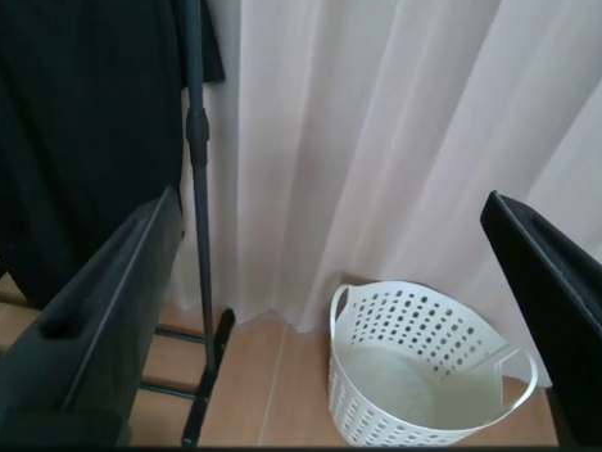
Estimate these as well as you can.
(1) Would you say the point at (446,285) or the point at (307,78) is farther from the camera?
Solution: The point at (446,285)
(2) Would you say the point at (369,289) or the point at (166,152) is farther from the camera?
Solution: The point at (369,289)
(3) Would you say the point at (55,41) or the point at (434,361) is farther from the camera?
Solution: The point at (434,361)
